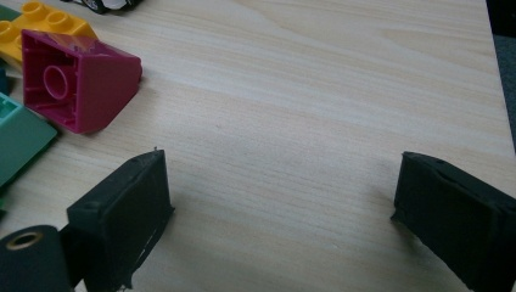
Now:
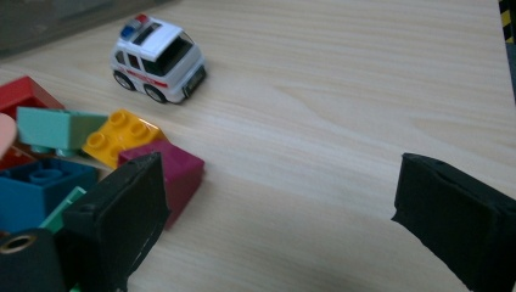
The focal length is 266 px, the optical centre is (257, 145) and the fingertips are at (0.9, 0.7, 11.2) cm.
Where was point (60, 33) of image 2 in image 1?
out of view
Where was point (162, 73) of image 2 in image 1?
out of view
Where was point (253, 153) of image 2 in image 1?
[204, 61]
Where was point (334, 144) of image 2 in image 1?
[295, 52]
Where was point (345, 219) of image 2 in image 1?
[304, 123]
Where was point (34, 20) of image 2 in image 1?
out of view
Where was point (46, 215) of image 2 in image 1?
out of view
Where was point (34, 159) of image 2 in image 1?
out of view
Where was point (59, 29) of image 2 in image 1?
out of view
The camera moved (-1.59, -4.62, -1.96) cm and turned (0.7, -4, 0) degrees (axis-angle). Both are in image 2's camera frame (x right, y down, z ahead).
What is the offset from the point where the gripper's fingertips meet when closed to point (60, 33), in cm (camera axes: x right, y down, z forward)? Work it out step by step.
In image 1: out of view, so can't triangulate
Estimated depth ≈ 20.9 cm
Right of the camera ≈ -15.7 cm
Down from the camera ≈ -9.0 cm
Offset = (right, down, depth) - fingertips = (-15.7, -9.0, 20.9) - (0.9, 0.7, 11.2) = (-16.6, -9.7, 9.7) cm
Between the fingers? no
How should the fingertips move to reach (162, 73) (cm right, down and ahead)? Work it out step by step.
In image 1: out of view, so can't triangulate
Estimated depth ≈ 15.6 cm
Right of the camera = (x - centre x) * depth / focal length = (162 - 257) * 15.6 / 266 = -5.6 cm
Down from the camera = (y - centre y) * depth / focal length = (73 - 145) * 15.6 / 266 = -4.2 cm
Offset = (right, down, depth) - fingertips = (-5.6, -4.2, 15.6) - (0.9, 0.7, 11.2) = (-6.5, -4.9, 4.4) cm
Between the fingers? no
